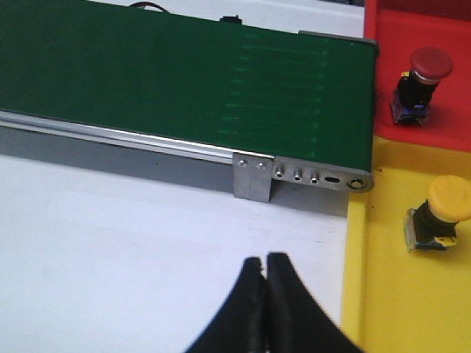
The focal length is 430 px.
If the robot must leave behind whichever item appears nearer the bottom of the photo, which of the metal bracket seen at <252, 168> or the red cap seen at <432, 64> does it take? the red cap
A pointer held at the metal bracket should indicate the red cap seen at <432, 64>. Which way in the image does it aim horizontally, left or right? right
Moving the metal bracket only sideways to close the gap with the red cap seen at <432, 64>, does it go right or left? right
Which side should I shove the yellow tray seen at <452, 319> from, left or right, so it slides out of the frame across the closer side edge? left
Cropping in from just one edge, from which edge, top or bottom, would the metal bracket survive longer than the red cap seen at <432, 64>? top
